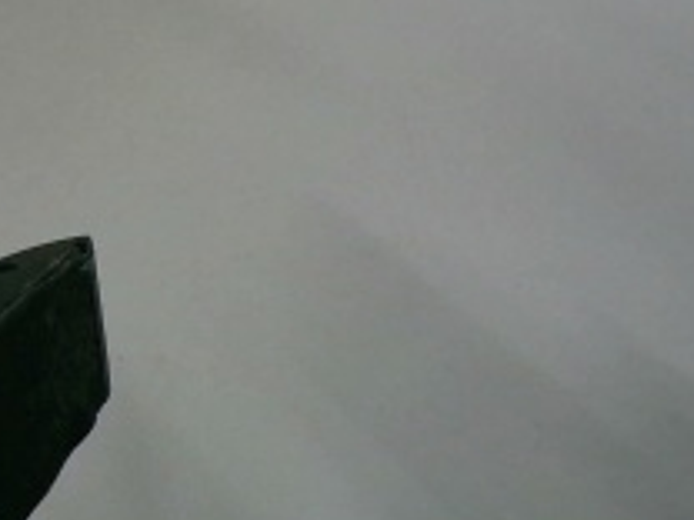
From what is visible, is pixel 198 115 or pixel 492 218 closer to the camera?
pixel 492 218

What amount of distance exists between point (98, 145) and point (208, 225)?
1.57 inches

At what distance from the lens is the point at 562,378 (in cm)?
13.1

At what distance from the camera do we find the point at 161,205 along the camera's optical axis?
166 millimetres

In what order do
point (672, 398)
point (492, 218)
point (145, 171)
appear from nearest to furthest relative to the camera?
1. point (672, 398)
2. point (492, 218)
3. point (145, 171)

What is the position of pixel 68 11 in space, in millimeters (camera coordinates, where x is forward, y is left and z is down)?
(202, 78, -70)

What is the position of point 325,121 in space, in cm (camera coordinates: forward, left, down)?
(16.7, 0.5, -3.2)

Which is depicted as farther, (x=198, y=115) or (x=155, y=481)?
(x=198, y=115)

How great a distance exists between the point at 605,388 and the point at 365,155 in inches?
2.77

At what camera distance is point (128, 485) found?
138 mm

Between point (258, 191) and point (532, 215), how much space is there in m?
0.06

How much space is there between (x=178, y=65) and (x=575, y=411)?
0.13 m

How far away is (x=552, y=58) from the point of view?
0.534ft

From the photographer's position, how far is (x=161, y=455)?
139 millimetres

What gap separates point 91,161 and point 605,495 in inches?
5.23

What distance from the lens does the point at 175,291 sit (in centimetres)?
15.5

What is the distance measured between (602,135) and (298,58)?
0.247 feet

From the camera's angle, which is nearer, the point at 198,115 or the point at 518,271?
the point at 518,271

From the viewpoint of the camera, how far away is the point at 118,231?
16.5 cm

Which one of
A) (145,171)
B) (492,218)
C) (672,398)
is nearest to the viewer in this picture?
(672,398)

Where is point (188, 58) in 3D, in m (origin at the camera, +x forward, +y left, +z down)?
(0.185, 0.040, -0.052)

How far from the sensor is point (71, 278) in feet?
0.28

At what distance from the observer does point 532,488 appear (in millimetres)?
124
